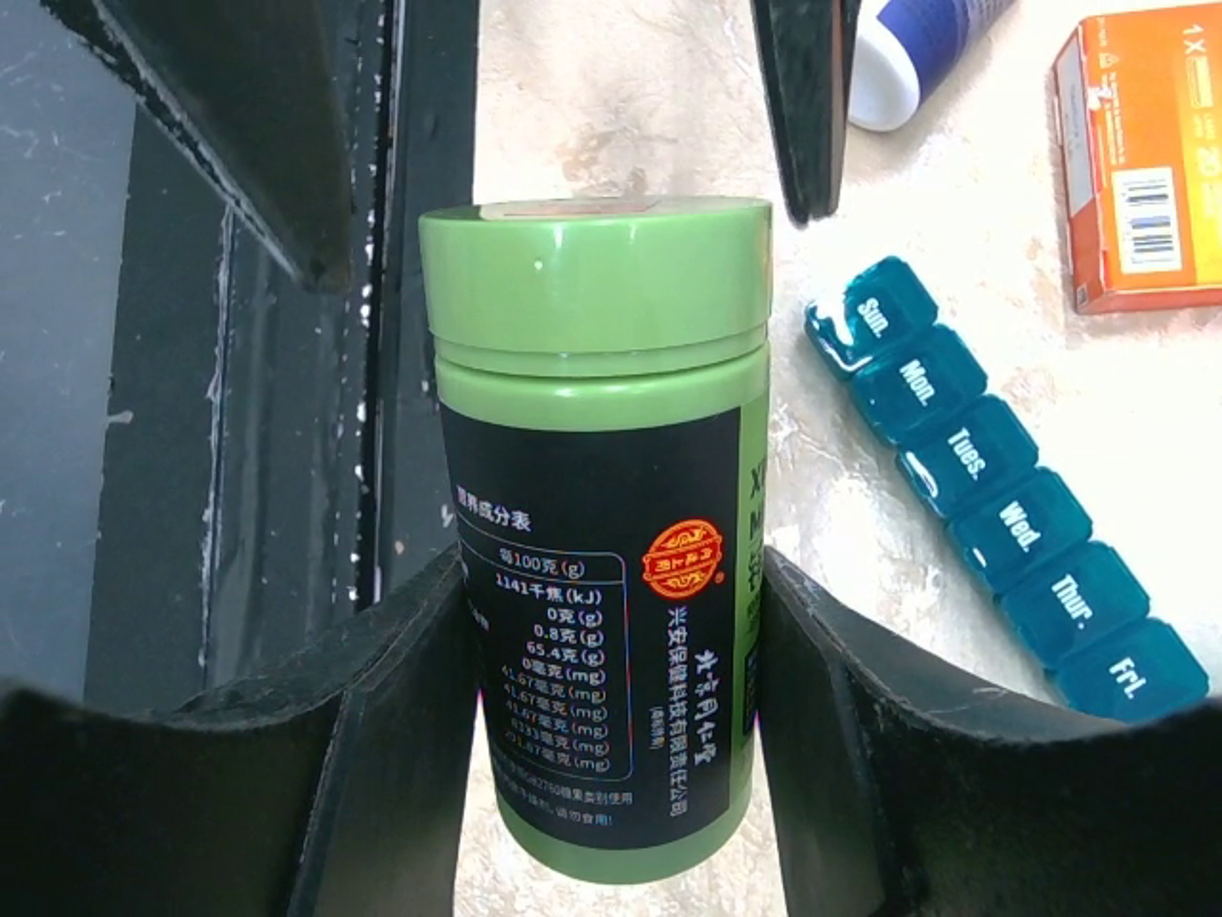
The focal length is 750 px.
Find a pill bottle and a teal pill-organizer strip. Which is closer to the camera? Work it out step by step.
Pill bottle: pixel (600, 325), depth ≈ 8.9 cm
Teal pill-organizer strip: pixel (1020, 530), depth ≈ 24.2 cm
Depths: 8.9 < 24.2
Closer to the camera: pill bottle
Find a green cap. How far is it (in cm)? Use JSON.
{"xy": [545, 287], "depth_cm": 8.8}
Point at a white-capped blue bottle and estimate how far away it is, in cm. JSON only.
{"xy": [913, 39], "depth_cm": 24.1}
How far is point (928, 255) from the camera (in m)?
0.279
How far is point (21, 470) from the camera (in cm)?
30.9
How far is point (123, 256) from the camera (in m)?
0.314
